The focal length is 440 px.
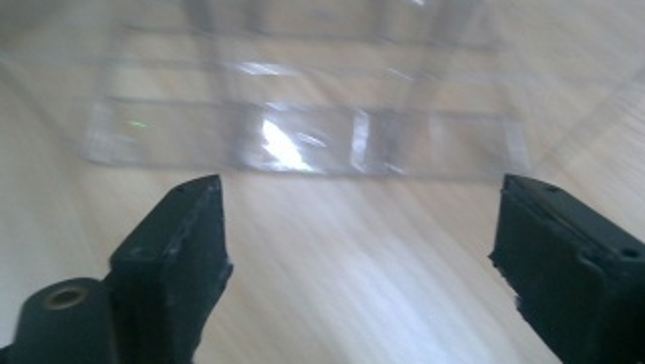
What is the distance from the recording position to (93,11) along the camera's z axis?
28.2 centimetres

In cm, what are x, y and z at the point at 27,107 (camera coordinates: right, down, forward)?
(-16.7, -4.2, 24.5)

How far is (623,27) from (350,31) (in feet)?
0.619

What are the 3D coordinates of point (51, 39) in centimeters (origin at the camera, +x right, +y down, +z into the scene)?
(-16.9, -8.9, 26.9)

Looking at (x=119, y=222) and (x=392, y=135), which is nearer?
(x=119, y=222)

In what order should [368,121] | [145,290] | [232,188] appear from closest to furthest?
[145,290] < [232,188] < [368,121]

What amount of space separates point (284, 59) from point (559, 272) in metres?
0.222

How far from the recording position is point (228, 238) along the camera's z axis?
21.4 cm

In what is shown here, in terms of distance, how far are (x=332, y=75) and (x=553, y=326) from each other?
209 millimetres

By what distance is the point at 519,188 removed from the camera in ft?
0.302

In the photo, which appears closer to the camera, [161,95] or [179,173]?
[179,173]

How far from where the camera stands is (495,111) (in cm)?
25.7

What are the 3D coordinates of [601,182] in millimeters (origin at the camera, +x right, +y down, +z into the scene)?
(153, 0, 238)

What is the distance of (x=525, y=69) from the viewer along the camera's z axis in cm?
27.4

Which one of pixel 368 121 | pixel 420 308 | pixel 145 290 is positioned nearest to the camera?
pixel 145 290

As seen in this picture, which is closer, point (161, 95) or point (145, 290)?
point (145, 290)

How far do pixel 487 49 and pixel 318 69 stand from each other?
0.111 m

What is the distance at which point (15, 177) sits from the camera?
22.4 cm

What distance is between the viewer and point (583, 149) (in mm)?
248

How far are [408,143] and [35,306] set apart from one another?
0.206 meters

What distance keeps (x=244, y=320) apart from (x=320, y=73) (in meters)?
0.149

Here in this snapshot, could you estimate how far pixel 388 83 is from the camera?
0.264 meters

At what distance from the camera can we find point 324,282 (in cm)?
20.6
